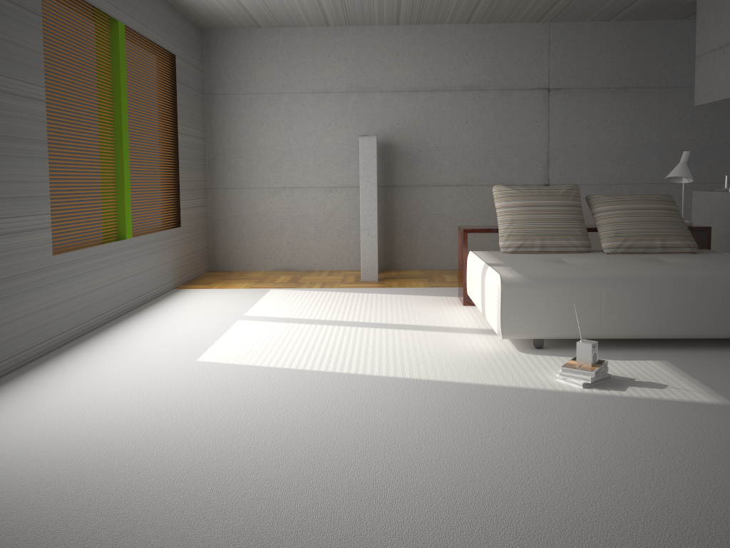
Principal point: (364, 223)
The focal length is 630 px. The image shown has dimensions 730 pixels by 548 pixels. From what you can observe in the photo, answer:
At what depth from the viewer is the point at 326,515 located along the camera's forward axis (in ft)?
7.23

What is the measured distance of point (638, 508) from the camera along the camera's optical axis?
223 cm

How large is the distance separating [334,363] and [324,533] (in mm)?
1954

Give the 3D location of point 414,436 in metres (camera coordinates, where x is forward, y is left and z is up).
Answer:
(2.88, -0.23, -0.97)

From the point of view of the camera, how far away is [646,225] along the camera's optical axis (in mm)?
5402

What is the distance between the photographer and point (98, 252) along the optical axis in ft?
16.8

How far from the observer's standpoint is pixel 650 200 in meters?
5.62

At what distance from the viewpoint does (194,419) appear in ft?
10.2

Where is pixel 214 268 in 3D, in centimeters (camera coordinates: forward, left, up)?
(833, 199, -60)

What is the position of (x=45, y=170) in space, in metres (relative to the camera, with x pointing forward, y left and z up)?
(4.34, 2.20, 0.36)

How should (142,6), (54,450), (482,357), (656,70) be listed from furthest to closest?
(656,70)
(142,6)
(482,357)
(54,450)

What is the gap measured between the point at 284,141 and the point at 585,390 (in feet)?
18.4

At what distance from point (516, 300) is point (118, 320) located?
334 cm

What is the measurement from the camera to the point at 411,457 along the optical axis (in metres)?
2.66

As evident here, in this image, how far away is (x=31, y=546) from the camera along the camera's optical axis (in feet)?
6.66

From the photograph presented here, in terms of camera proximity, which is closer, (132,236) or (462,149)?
(132,236)

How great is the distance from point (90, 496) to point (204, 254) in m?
5.90

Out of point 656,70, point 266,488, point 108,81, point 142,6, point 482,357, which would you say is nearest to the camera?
point 266,488

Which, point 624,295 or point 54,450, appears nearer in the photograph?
point 54,450

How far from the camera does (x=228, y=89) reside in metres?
8.16

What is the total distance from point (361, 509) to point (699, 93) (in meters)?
6.53

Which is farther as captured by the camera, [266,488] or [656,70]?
[656,70]

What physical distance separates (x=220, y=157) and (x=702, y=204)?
19.0ft
